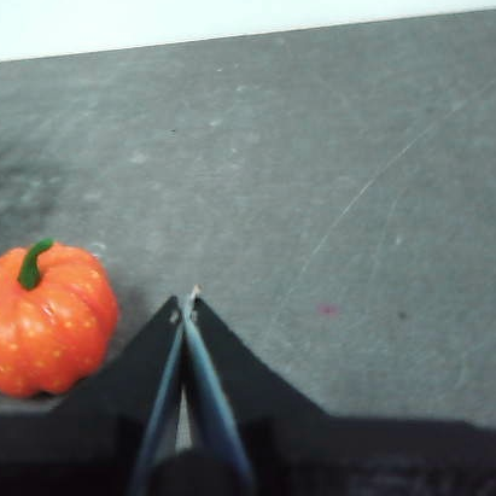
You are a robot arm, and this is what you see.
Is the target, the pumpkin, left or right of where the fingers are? left
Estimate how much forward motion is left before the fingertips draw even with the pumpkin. 4.0 inches
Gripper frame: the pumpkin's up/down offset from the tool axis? down: 2.7 inches
